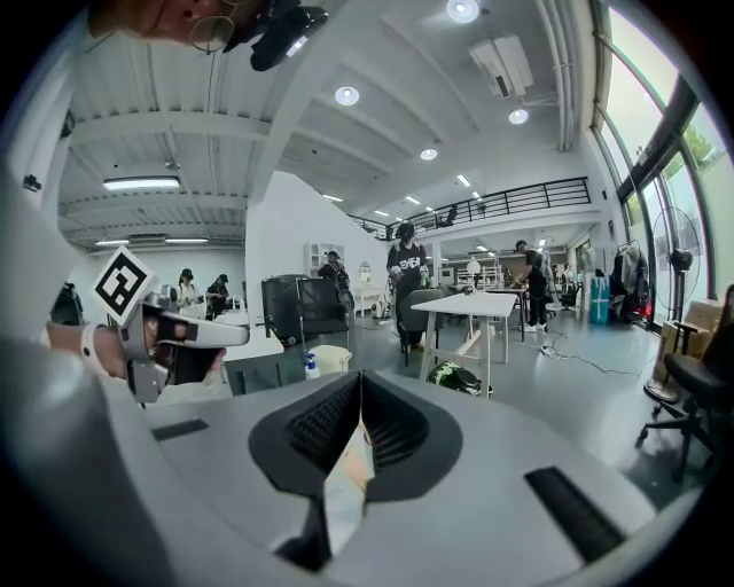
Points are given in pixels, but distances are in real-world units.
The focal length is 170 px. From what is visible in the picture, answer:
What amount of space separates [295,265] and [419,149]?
19.885ft

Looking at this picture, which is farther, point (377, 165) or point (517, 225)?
point (377, 165)

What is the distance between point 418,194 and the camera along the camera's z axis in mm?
6659

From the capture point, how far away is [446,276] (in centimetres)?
394.2

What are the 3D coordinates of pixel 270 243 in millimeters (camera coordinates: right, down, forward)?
(-1929, -912, 3154)

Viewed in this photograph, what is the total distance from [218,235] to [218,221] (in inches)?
28.90

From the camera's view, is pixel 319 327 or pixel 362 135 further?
pixel 362 135

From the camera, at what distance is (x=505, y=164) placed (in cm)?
366.2

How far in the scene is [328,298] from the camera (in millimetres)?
2339

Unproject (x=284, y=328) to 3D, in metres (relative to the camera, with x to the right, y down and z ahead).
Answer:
(-1.203, 0.585, 2.390)

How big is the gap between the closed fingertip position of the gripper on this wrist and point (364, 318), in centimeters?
425.0

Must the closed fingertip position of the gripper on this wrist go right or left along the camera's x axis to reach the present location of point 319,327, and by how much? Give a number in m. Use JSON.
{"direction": "left", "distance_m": 0.506}

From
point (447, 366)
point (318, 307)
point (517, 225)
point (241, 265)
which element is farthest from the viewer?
point (241, 265)

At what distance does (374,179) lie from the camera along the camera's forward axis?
705.3 centimetres

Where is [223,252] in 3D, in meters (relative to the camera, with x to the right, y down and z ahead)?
(-4.264, -1.080, 4.237)

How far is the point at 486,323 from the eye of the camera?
0.825 m

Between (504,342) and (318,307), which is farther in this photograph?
(318,307)

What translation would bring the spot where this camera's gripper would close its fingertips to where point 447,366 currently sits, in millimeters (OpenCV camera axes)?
(622, 531, 1066)

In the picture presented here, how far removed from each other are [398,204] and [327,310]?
682.0cm

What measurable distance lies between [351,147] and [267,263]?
526.8 centimetres

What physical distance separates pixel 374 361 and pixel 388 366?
0.635ft

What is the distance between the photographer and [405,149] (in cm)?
528.9

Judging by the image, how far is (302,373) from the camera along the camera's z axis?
5.272ft

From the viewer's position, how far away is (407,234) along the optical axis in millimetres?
1855

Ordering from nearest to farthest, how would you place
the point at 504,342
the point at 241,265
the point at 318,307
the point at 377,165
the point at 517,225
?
1. the point at 504,342
2. the point at 318,307
3. the point at 517,225
4. the point at 241,265
5. the point at 377,165

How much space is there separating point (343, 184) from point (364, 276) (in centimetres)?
507.4

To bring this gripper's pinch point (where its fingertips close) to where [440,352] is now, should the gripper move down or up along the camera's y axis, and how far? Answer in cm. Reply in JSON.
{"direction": "down", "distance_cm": 36.4}
